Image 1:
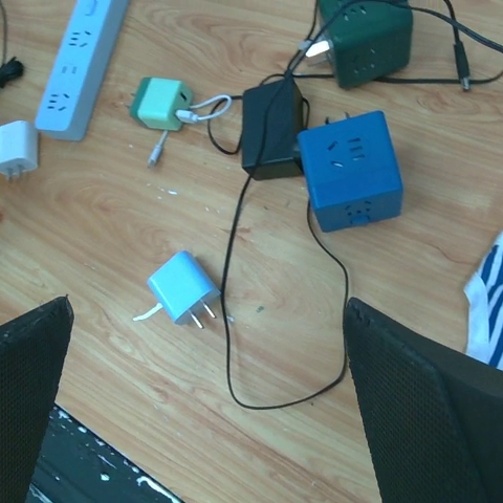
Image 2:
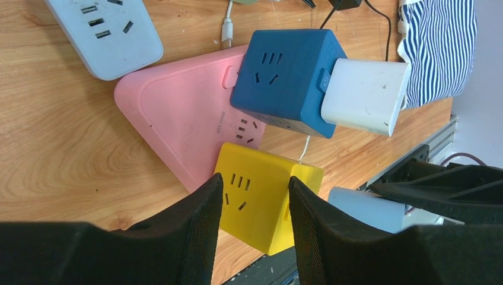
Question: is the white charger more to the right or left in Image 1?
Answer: left

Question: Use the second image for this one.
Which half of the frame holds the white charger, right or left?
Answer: right

